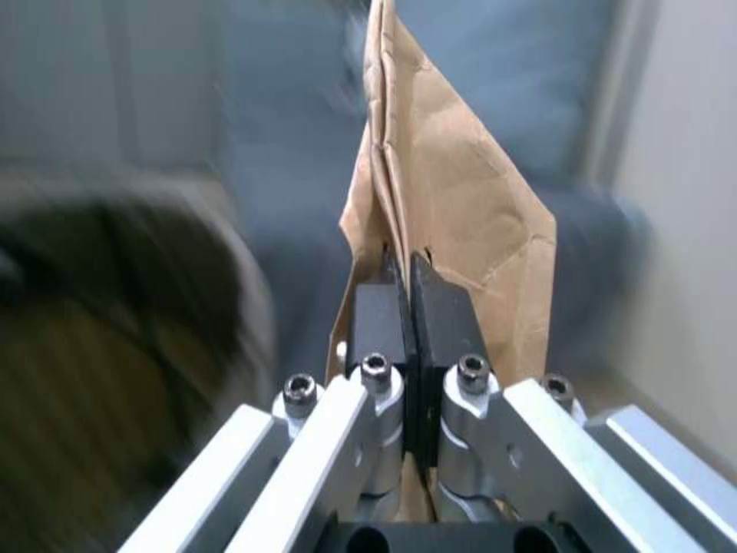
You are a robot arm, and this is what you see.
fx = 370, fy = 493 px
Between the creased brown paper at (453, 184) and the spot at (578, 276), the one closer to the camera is the creased brown paper at (453, 184).
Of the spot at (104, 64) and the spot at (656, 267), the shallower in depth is the spot at (656, 267).
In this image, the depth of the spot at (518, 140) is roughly 79 cm.
